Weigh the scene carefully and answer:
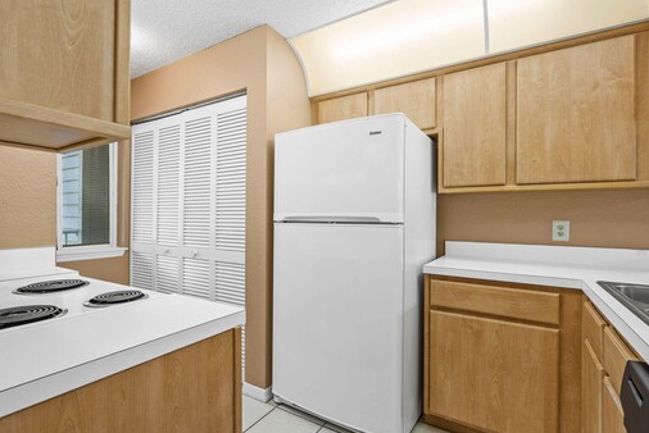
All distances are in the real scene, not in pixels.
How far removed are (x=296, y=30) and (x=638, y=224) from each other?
228 cm

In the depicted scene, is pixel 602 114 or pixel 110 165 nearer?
pixel 602 114

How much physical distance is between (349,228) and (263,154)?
799 mm

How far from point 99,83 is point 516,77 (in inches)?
81.0

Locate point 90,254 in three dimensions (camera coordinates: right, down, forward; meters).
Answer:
(-1.99, 0.32, 2.77)

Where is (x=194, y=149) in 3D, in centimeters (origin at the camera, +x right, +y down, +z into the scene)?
(-103, -52, 263)

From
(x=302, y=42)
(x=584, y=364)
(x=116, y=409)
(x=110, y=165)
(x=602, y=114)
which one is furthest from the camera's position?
(x=110, y=165)

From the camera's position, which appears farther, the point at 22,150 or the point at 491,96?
the point at 491,96

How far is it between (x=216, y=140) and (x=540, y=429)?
254 centimetres

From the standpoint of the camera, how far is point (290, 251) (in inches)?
79.2

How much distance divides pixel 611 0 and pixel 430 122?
3.18 ft

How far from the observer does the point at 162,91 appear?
278 cm

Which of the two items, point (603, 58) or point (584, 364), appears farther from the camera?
point (603, 58)

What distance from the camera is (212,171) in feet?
8.24

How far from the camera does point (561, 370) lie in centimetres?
159

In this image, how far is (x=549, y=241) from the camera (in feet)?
6.80

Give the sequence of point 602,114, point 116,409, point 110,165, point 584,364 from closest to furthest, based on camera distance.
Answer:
point 116,409 < point 584,364 < point 602,114 < point 110,165

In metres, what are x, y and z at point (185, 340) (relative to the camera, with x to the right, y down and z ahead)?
(-0.35, 0.31, 0.83)

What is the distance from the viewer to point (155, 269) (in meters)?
2.86

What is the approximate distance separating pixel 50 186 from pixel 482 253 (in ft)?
8.19

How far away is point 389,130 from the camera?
172 centimetres

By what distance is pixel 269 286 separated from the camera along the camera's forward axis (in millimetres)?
2197

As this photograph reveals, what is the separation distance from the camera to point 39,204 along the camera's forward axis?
1.62m
